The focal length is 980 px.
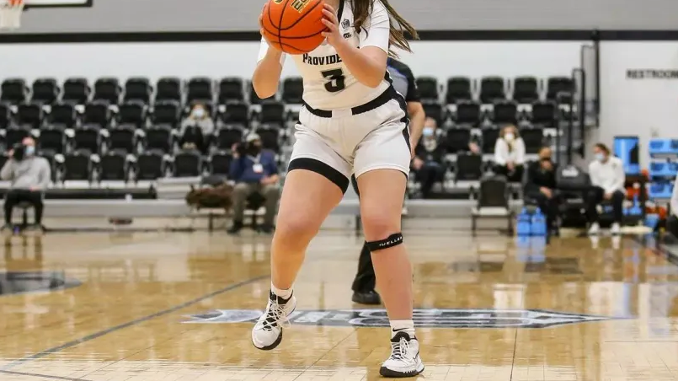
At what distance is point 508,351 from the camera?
445 cm

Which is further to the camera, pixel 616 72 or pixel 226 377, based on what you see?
pixel 616 72

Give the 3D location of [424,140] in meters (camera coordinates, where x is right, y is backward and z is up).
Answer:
(1.40, -16.13, 0.83)

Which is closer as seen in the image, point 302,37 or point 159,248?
point 302,37

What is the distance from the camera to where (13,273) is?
850cm

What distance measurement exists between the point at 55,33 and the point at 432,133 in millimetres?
8462

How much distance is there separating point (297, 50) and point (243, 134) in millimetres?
13935

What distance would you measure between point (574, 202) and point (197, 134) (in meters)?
6.45

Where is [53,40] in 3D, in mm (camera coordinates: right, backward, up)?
(-5794, -19780, 3033)

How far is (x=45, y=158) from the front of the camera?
634 inches

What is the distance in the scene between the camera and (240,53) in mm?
19473

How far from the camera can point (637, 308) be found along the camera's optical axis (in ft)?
20.1

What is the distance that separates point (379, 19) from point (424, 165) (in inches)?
477

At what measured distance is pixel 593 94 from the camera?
18.9 meters

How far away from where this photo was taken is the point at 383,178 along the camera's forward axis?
391 cm

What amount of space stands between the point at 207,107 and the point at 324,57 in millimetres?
14026

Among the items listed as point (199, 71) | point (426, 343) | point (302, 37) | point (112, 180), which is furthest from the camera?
point (199, 71)

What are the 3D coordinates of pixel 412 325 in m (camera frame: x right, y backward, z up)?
(0.29, -3.93, -0.54)

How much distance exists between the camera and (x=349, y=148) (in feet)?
13.2

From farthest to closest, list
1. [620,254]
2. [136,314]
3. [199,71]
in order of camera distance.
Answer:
[199,71] → [620,254] → [136,314]

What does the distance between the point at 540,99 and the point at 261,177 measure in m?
6.07

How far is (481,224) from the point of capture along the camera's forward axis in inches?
647

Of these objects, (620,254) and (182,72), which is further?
(182,72)
